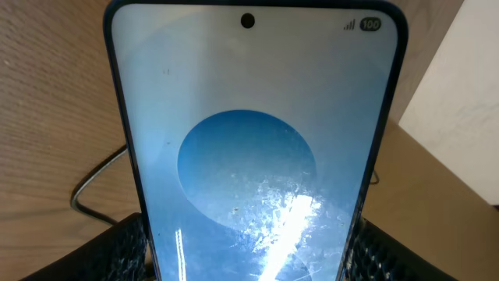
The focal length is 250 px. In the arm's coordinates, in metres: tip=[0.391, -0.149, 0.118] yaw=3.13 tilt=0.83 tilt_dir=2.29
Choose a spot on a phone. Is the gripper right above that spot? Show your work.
Phone: at (255, 80)
Where the gripper would land: (249, 230)
Gap right in the image ≈ 0.016 m
Gap up in the image ≈ 0.051 m
Image right, in the arm's axes = (cos(yaw), sin(yaw)) = (cos(3.13), sin(3.13)) = (-1.000, 0.012)
Image up, in the arm's axes = (-sin(yaw), cos(yaw)) = (-0.012, -1.000)
Move = gap right × image right + gap up × image up = 0.016 × (-1.000, 0.012) + 0.051 × (-0.012, -1.000) = (-0.017, -0.051) m
Goal = tip + move = (0.391, -0.149) + (-0.017, -0.051) = (0.374, -0.200) m
Length of the move = √((-0.017)² + (-0.051)²) = 0.054 m
Lined up (within 0.02 m)? 0.054 ≥ 0.02, so no
